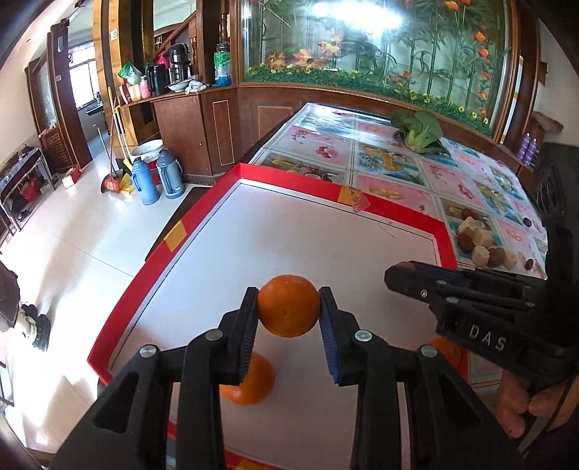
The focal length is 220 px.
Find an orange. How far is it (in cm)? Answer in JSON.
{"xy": [288, 302], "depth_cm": 9.7}
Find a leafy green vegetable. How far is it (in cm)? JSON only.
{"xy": [421, 129], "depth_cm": 36.9}
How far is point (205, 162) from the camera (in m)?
1.379
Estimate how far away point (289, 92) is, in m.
1.069
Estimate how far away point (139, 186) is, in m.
1.261
